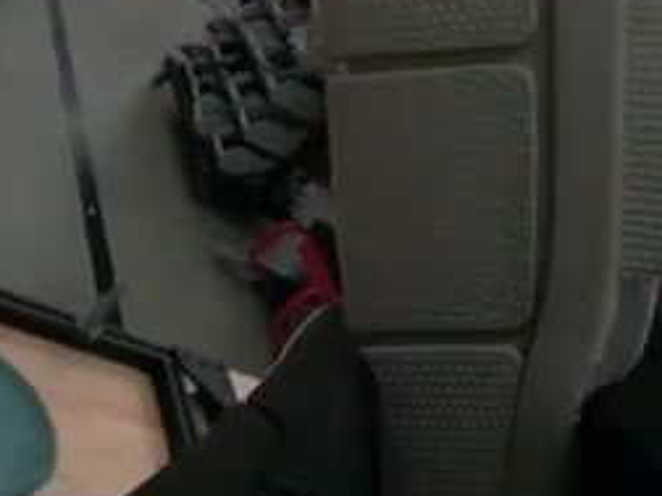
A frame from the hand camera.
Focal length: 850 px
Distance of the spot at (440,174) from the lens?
8.0 cm
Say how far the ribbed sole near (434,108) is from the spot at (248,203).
325.1 cm
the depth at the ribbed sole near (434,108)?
7.9 cm
